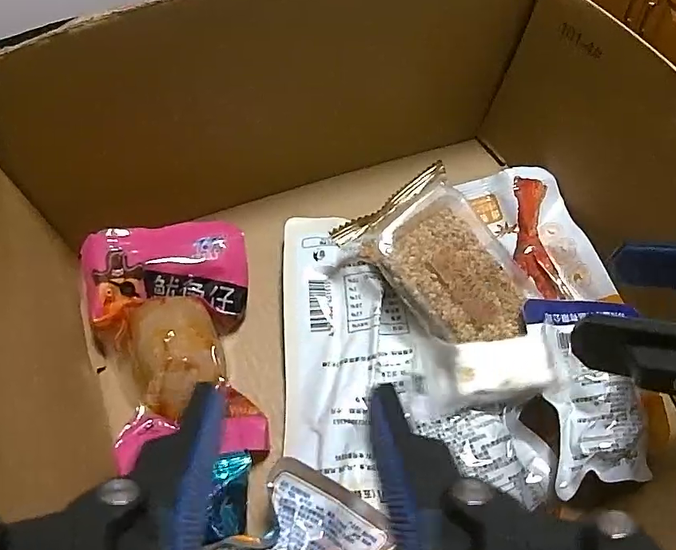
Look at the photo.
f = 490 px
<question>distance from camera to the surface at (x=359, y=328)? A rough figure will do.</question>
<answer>8 in</answer>
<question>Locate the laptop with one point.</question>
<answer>I don't see a laptop.</answer>
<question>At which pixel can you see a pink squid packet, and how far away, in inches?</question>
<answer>(x=161, y=286), 8 in</answer>
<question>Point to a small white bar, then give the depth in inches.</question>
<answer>(x=502, y=370), 7 in</answer>
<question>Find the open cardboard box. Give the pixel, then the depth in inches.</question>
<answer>(x=222, y=94), 8 in</answer>
